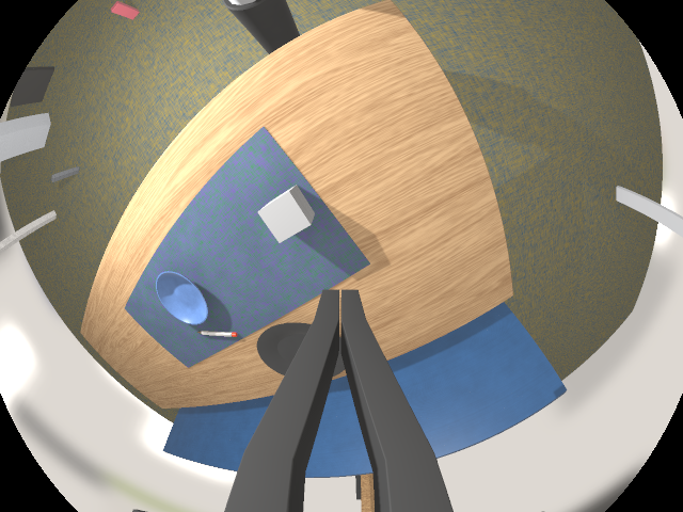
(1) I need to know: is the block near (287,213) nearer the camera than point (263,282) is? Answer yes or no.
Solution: Yes.
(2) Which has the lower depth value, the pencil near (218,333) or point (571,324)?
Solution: Closer: the pencil near (218,333)
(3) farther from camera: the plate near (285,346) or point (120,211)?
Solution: Point (120,211) is the farther one.
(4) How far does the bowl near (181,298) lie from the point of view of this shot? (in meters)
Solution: Looks like 0.418 m.
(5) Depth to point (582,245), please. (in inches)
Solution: It's about 41.6 in away.
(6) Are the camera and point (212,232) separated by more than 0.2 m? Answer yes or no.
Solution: Yes.
